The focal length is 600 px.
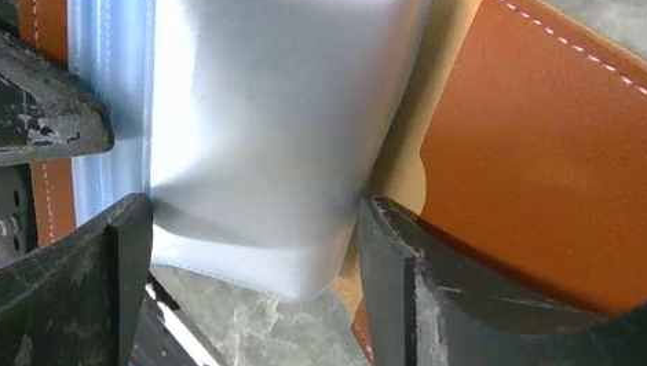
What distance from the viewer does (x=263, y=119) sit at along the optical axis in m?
0.122

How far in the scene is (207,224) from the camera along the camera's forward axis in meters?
0.140

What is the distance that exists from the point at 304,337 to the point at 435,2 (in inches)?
4.94

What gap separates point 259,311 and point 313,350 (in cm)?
2.5

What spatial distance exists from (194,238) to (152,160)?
0.076 ft

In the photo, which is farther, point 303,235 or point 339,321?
point 339,321

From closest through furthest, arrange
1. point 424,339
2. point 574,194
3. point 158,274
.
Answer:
point 424,339 → point 574,194 → point 158,274

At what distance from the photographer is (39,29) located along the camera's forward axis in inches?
4.65

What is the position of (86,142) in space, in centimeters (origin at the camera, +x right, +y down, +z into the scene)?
(-5.1, -0.9, 12.5)

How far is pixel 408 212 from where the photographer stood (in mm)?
132

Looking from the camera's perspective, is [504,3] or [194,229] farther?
[194,229]

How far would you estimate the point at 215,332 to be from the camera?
23.6 cm

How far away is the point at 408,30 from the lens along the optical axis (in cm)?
11.0

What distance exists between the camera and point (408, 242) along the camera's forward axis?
0.353 ft

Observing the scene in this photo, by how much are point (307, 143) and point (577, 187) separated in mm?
51

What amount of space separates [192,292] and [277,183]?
0.124 metres

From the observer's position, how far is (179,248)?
0.146 meters

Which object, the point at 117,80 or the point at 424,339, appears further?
the point at 117,80

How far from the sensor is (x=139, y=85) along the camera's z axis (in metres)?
0.122

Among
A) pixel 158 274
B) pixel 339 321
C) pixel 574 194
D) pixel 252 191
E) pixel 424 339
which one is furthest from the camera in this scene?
pixel 158 274

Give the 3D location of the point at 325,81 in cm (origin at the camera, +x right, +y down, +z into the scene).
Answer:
(0.0, -2.0, 11.5)

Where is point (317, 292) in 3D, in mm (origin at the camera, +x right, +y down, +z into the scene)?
(-2, 27, 154)

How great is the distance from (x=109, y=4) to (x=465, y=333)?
0.089 m
